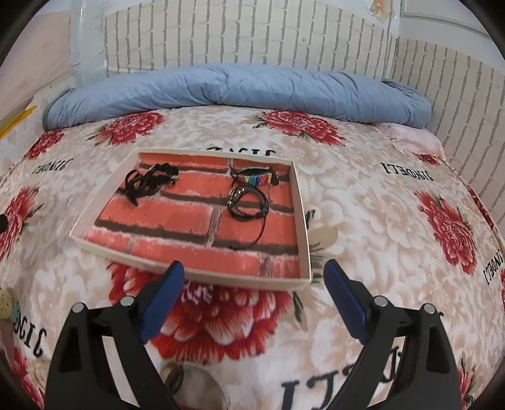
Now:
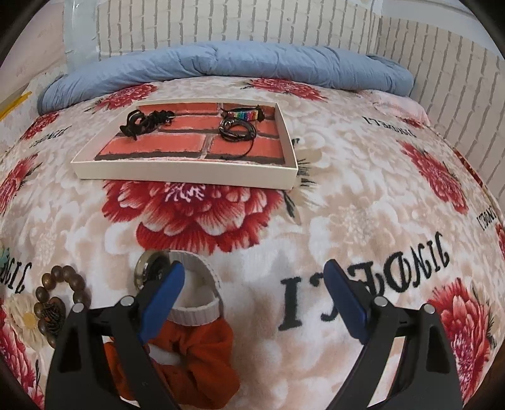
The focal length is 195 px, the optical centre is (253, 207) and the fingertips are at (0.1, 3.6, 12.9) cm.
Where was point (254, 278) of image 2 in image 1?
[258, 383]
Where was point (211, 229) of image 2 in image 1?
[220, 338]
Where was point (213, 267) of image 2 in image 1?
[221, 379]
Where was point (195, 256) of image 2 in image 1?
[205, 369]
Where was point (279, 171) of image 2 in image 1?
[291, 282]
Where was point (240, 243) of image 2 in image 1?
[247, 352]
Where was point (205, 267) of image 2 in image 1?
[214, 380]
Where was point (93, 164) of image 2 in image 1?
[93, 245]
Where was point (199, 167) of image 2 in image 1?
[206, 272]
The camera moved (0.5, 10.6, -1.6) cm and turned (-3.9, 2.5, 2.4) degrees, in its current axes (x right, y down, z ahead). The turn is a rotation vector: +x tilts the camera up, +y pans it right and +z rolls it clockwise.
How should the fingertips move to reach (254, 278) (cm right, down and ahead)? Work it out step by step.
Same point in image 1: (258, 383)
Lens distortion: too large to triangulate
Depth: about 16.3 cm
Right of the camera: about 0.1 cm
Down from the camera: about 6.3 cm
Offset = (right, down, depth) - fingertips = (0.1, 6.3, 16.3) - (0.1, 3.6, 12.9) = (0.0, 2.7, 3.4) cm
Would the fingertips close on that exact spot? no
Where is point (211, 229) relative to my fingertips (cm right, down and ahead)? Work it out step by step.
Same point in image 1: (220, 338)
Lens distortion: too large to triangulate
Depth: about 19.3 cm
Right of the camera = (x - centre x) * depth / focal length = (211 - 253) * 19.3 / 195 = -4.2 cm
Down from the camera = (y - centre y) * depth / focal length = (229 - 207) * 19.3 / 195 = 2.2 cm
Offset = (right, down, depth) - fingertips = (-4.2, 2.2, 19.3) - (0.1, 3.6, 12.9) = (-4.3, -1.4, 6.4) cm
Would the fingertips close on that exact spot? no
